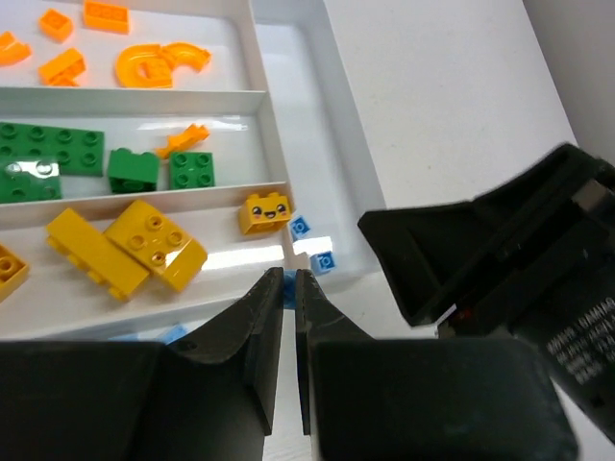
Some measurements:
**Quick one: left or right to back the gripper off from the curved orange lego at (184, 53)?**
right

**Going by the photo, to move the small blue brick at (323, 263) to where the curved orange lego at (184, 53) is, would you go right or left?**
left

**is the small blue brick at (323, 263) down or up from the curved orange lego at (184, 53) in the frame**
down

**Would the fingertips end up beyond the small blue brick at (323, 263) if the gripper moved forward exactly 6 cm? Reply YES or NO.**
NO

